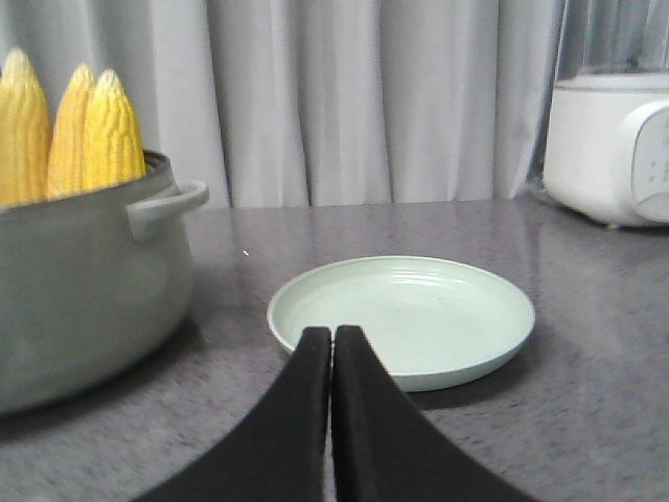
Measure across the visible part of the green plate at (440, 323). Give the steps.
Actual span ≈ 18.7 cm
Edge pixels: (269, 323), (533, 323)
Apparent span = 533 - 269 = 264 px
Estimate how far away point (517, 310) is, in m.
0.388
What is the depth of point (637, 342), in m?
0.385
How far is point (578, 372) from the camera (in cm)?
35.4
